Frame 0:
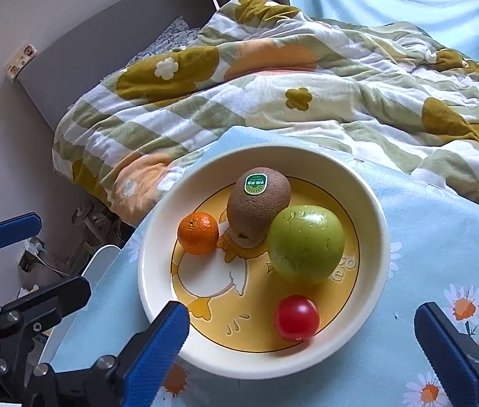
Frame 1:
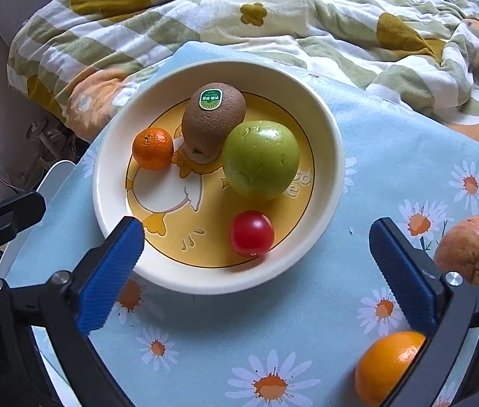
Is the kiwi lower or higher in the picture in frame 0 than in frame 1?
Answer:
lower
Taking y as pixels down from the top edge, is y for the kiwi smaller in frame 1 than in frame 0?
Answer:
yes
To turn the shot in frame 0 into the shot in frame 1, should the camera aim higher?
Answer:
no
